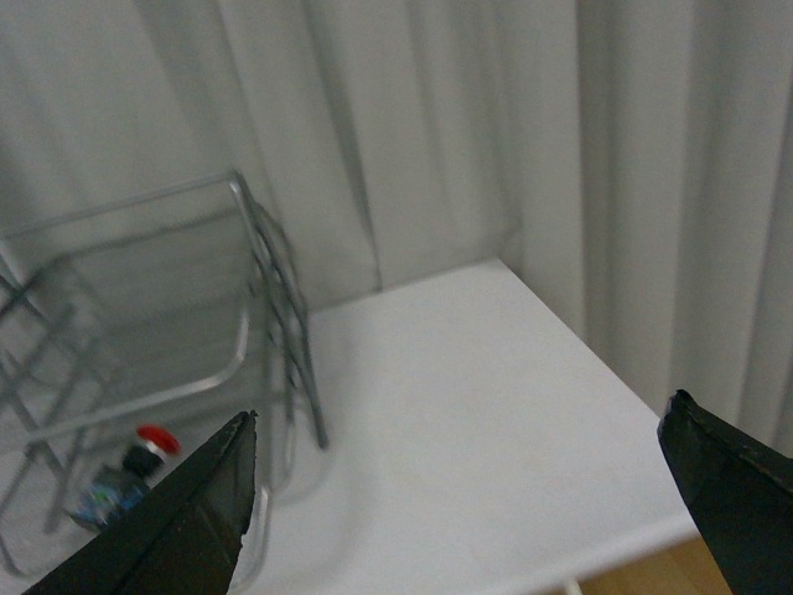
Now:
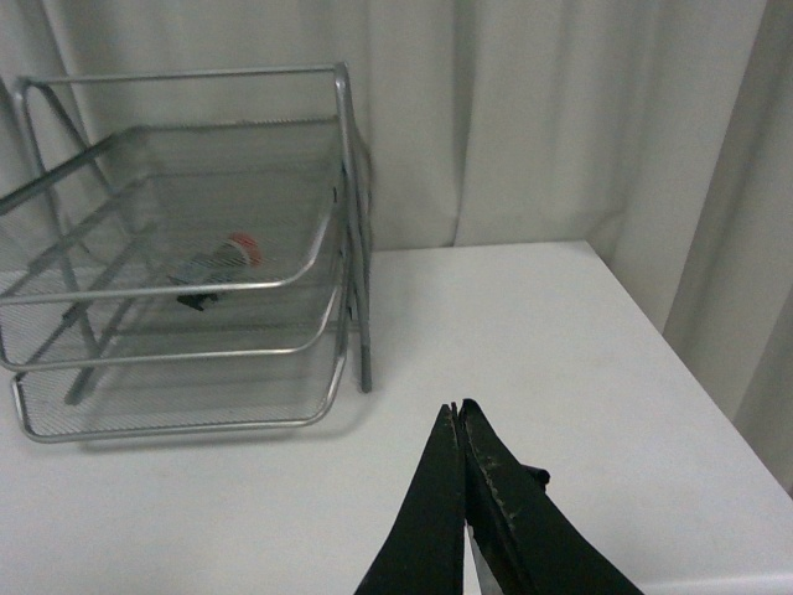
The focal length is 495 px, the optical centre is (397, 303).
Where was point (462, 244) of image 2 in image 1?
[387, 287]
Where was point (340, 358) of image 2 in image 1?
[289, 428]
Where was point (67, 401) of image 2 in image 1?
[45, 530]
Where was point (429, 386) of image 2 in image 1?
[379, 428]
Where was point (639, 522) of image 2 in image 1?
[574, 501]
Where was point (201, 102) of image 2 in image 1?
[116, 222]
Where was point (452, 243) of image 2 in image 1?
[379, 288]
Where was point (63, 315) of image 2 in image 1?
[25, 454]
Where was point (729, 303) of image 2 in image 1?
[631, 282]
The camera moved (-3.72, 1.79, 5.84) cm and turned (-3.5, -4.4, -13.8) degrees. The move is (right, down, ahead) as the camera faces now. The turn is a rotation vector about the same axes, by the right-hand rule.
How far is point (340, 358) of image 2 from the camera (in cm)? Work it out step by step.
Same point in image 1: (289, 428)
Lens distortion: small
Without the rotation = (289, 428) rotated by (3.5, 4.4, 13.8) degrees = (307, 371)
Parallax in x = 307 - 340 = -33 px
Pixels from centre = 307 - 397 = -90 px
Depth = (focal length * move right - pixels from centre * move ahead) / parallax = (495 * (-3.72) - (-90) * 5.84) / (-33) = (-1841.4 - (-525.6)) / (-33) = -1315.8 / (-33) = 39.9 cm
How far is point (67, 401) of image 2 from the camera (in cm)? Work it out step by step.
Same point in image 1: (45, 530)
Lens distortion: small
Without the rotation = (45, 530) rotated by (3.5, 4.4, 13.8) degrees = (69, 405)
Parallax in y = 405 - 401 = 4 px, too small to triangulate
Estimated depth ≈ 46.8 cm
